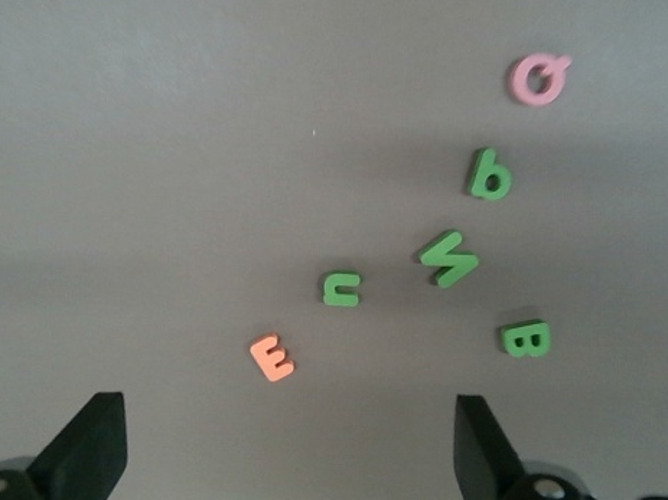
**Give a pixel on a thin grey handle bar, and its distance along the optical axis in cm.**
Not in the image.

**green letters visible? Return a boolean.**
True

